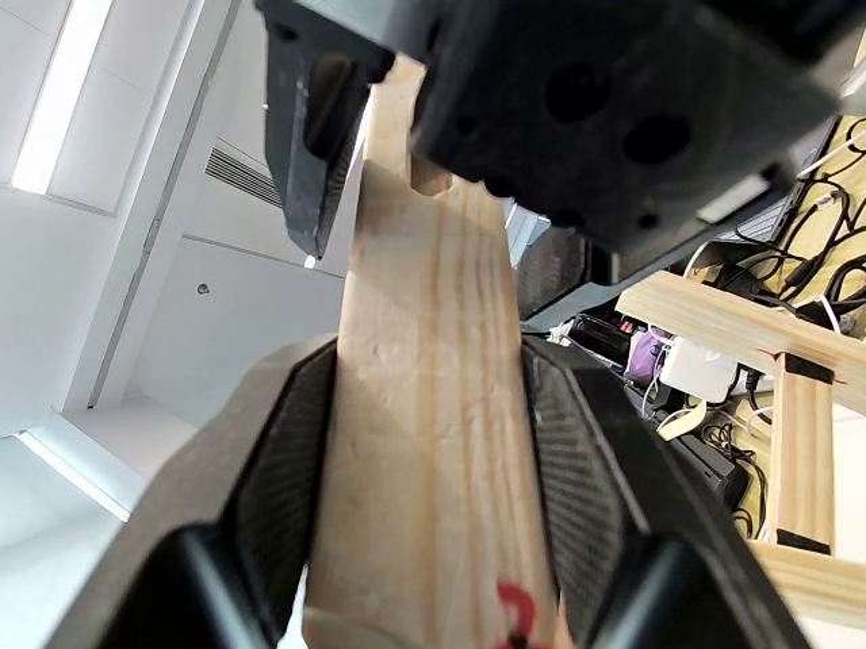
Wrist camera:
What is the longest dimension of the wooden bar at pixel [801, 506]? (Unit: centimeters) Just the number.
9.8
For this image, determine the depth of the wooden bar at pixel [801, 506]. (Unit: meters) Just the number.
0.206
